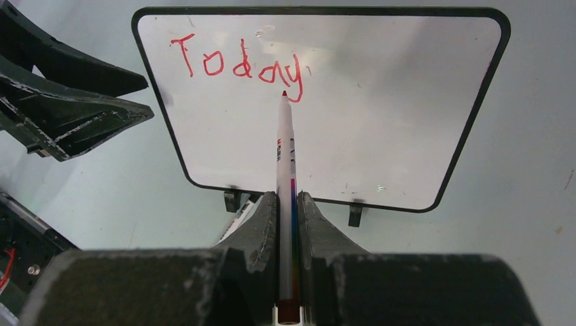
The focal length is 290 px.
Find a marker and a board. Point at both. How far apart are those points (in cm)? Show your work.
Marker: pixel (289, 298), depth ≈ 9.2 cm
Board: pixel (382, 70), depth ≈ 22.7 cm
Difference in the image plane ≈ 13.6 cm
Depth difference = 22.7 − 9.2 = 13.5 cm
Total distance = √(difference in the image plane² + depth difference²) = √(13.6² + 13.5²) = 19.2 cm
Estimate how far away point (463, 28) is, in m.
0.196
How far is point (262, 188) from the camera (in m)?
0.349
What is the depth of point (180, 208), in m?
0.396
